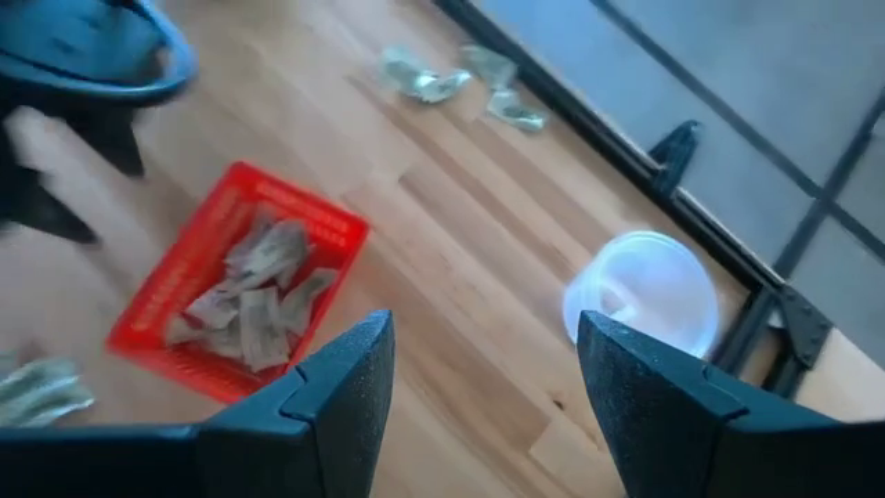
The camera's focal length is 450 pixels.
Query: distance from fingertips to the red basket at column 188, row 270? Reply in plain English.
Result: About 30 cm straight-line.
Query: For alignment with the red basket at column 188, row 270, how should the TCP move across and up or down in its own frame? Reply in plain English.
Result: Shift 20 cm to the left and 7 cm down.
